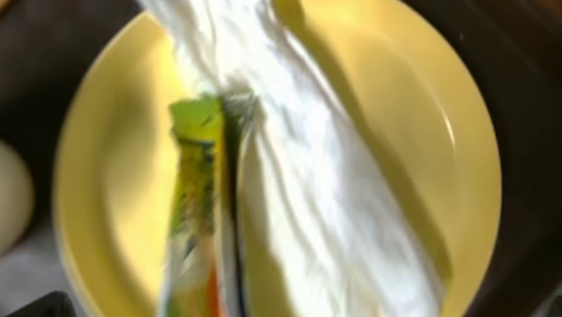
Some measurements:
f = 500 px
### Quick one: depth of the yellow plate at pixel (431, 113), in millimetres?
223 mm

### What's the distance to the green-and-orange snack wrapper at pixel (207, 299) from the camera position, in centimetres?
20.1 cm

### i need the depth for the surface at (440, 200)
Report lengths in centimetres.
22.3 cm

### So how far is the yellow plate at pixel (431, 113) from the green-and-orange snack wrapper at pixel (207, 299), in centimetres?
12.5 cm

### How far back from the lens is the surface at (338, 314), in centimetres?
20.8 cm

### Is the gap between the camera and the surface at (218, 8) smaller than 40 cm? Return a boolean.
True

